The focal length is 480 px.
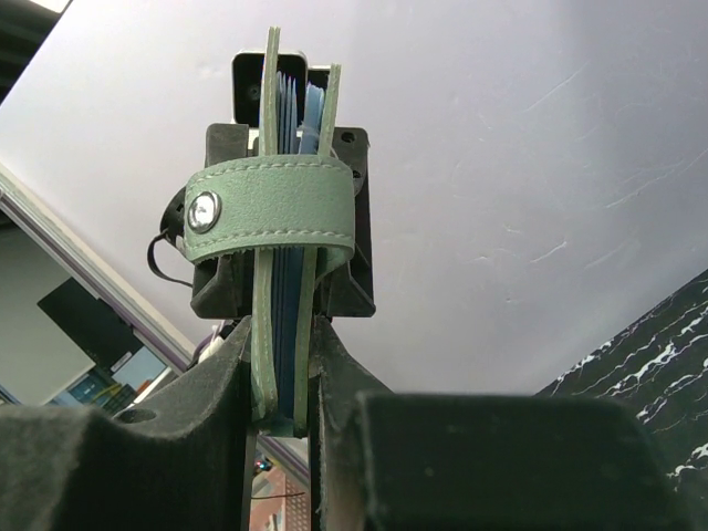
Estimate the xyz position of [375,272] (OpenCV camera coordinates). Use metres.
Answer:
(0.033, 0.012, 0.786)

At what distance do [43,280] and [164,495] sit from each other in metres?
4.22

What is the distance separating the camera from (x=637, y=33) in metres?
0.69

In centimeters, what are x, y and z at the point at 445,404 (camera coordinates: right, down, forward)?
(0.6, 1.0, 3.4)

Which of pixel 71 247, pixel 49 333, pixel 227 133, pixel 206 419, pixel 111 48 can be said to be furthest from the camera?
pixel 49 333

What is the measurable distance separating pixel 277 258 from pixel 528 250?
2.323ft

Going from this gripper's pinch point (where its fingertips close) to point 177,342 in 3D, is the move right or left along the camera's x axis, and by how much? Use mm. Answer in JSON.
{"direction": "left", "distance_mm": 266}

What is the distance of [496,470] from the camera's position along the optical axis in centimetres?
3.1

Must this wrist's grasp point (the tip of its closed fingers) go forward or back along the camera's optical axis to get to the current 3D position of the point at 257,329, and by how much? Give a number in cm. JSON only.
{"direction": "back", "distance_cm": 3.3}

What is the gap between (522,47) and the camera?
699 millimetres

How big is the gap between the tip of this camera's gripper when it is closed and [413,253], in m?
0.64

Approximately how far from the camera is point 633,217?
29.51 inches

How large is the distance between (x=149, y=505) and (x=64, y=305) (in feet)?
3.45

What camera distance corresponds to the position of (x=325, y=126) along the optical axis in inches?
5.23

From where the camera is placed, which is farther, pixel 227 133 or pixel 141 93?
pixel 141 93

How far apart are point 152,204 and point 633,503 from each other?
0.81 m

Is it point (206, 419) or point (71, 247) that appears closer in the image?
point (206, 419)

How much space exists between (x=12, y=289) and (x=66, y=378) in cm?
83.2

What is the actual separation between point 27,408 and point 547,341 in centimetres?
84.7

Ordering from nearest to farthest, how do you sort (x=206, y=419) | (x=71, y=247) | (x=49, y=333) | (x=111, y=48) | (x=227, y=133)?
(x=206, y=419) → (x=227, y=133) → (x=111, y=48) → (x=71, y=247) → (x=49, y=333)

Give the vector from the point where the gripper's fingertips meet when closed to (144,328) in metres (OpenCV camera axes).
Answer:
(-0.318, 0.082, 0.599)

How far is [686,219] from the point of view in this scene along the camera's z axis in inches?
29.40

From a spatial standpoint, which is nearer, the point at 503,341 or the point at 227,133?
the point at 227,133

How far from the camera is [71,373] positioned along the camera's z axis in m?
3.06

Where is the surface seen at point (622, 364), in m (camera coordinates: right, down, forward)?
(0.362, 0.135, 0.683)

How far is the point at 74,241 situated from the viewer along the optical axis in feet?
2.49

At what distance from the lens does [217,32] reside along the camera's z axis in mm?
691
